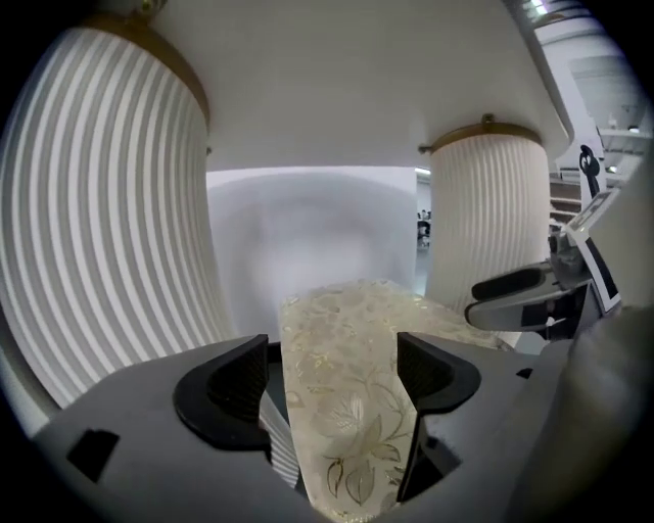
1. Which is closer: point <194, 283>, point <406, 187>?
point <194, 283>
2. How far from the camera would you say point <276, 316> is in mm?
roughly 552 millimeters
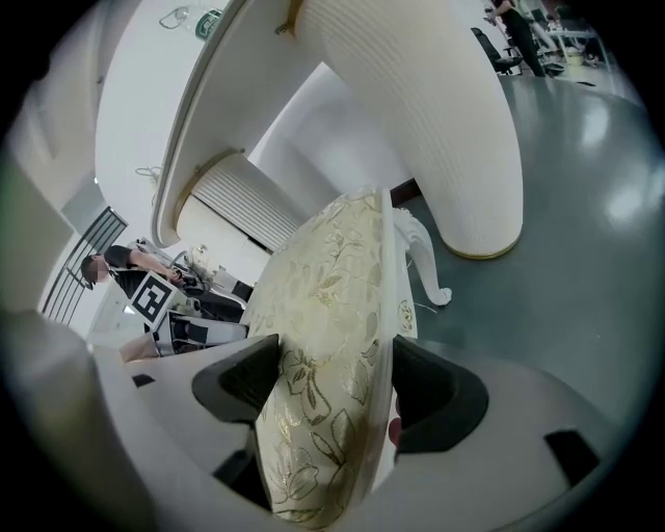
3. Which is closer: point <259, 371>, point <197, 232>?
point <259, 371>
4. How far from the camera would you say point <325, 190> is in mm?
roughly 842 millimeters
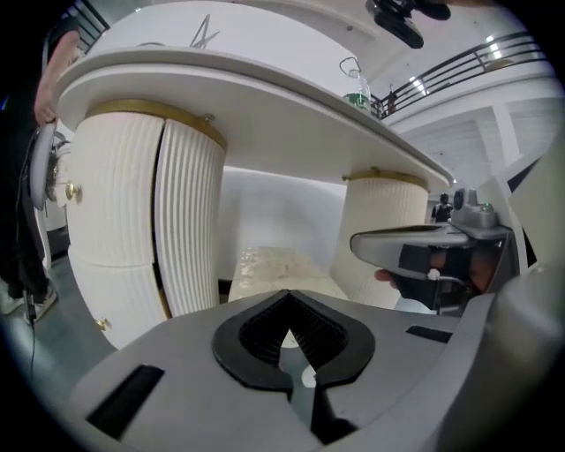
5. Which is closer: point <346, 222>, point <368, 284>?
point <368, 284>
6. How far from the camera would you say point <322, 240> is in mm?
roughly 806 millimeters
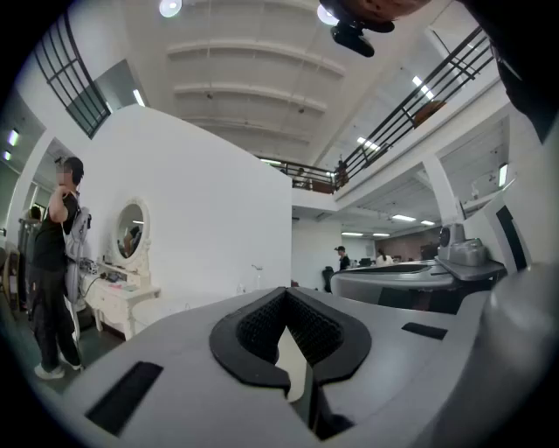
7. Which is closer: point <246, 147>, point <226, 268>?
point <226, 268>
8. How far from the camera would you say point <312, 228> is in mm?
roughly 4282 millimeters
